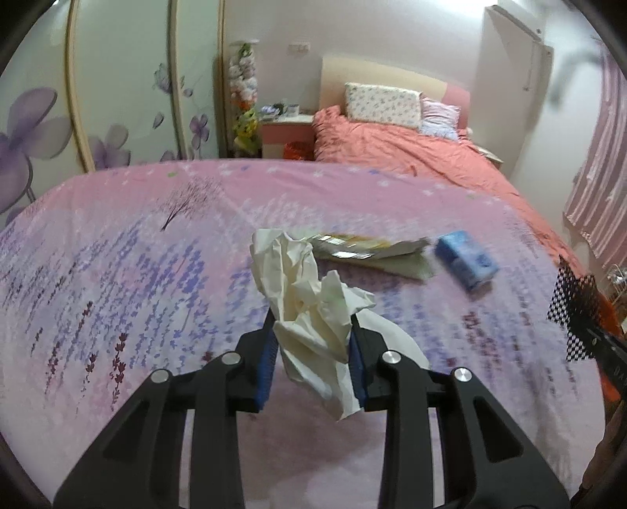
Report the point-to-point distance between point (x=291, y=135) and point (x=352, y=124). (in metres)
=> 0.48
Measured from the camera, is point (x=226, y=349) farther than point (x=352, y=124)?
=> nope
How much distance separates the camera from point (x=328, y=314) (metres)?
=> 0.10
